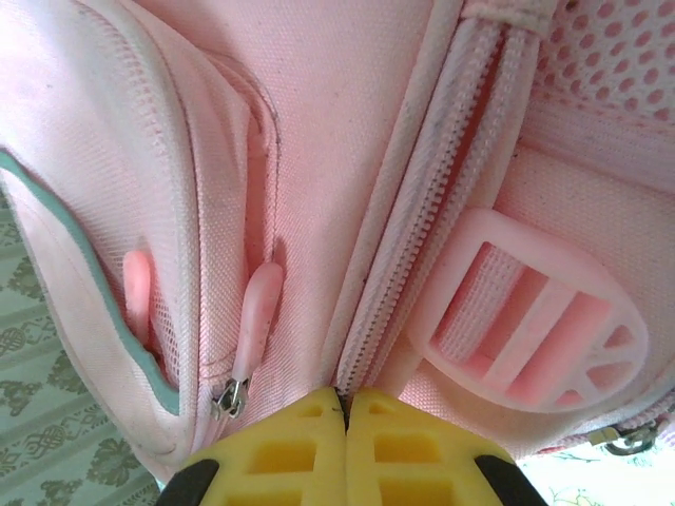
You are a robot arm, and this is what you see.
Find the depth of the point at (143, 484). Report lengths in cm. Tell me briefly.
Relative to the camera, the point at (143, 484) sits at a depth of 60 centimeters.

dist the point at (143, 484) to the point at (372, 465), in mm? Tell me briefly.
The Euclidean distance from the point at (143, 484) to the point at (372, 465) measures 683 millimeters.

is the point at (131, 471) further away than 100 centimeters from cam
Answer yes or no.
No

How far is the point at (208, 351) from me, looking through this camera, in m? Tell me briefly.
The point at (208, 351) appears at a camera distance of 0.11 meters.

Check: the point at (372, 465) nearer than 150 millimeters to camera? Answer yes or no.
Yes

